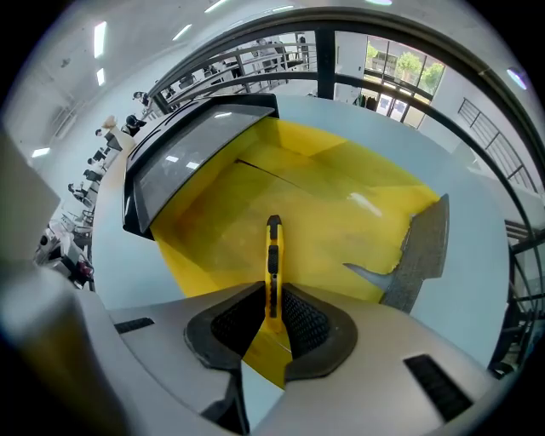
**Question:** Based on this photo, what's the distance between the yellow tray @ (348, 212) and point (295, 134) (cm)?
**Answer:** 11.0 cm.

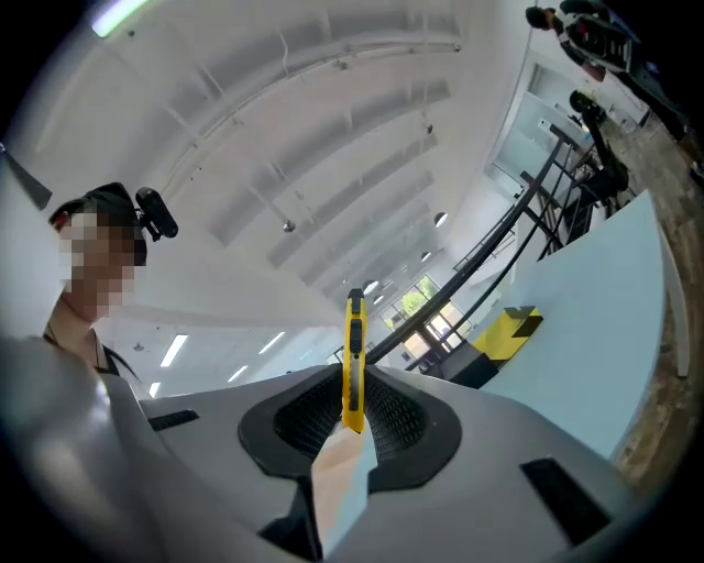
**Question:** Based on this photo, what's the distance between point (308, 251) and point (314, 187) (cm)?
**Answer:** 163.4 cm.

